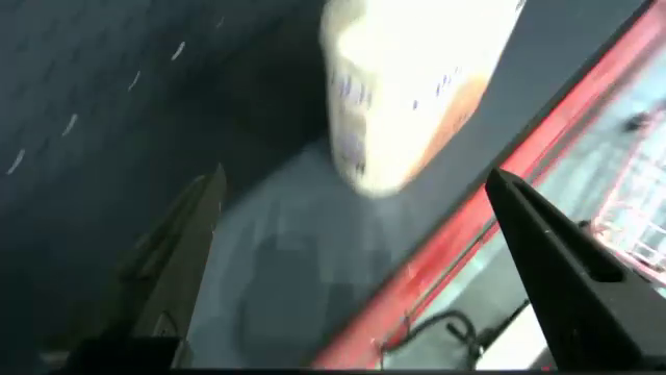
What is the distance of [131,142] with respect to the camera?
0.363 meters

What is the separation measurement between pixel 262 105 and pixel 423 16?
0.787 feet

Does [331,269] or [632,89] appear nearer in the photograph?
[331,269]

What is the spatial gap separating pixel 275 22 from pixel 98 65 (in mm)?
191

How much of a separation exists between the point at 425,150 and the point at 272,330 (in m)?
0.181

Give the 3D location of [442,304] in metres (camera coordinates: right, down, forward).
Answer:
(0.091, 0.090, 0.278)

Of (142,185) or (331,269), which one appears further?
(142,185)

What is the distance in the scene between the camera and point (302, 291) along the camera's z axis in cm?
27.5

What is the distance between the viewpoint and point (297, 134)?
0.339 metres

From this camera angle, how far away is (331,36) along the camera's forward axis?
0.166 meters

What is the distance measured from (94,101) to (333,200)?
0.247m

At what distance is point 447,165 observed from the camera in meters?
0.300

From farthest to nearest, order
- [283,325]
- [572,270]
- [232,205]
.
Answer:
[232,205] → [283,325] → [572,270]

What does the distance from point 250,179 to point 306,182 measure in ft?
0.180

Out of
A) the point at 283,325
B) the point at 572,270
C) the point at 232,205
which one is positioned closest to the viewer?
the point at 572,270

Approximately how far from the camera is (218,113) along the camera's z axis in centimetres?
36.4

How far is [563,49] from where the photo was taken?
332 millimetres

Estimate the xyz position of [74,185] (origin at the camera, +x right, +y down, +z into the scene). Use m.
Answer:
(-0.261, -0.008, 0.349)

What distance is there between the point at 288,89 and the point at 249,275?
198 mm

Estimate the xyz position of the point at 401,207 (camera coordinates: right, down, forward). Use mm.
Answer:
(60, 12, 291)

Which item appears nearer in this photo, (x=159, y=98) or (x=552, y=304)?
(x=552, y=304)

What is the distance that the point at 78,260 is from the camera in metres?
0.313

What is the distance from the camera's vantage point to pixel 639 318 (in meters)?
0.068
